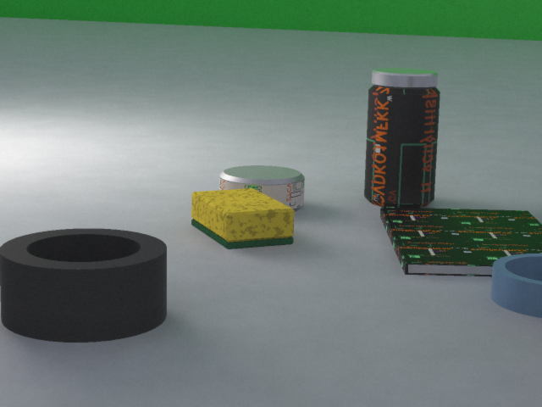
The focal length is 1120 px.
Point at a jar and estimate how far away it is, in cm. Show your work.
Location: (401, 137)
Opposite edges: (398, 207), (405, 68)
Size in the image = sqrt((405 - 398)**2 + (207 - 68)**2) = 139 px
Real size ~ 13.8 cm
Distance = focal length * real size / size in the image = 1120 * 13.8 / 139 = 111.2 cm
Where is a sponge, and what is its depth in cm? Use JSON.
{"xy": [242, 218], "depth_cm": 94.9}
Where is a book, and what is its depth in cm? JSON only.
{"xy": [459, 238], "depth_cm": 96.9}
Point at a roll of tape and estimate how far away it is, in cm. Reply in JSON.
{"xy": [83, 287], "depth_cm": 70.3}
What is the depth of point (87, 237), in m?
0.79
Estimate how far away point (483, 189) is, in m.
1.24
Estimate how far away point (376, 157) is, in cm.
112.5
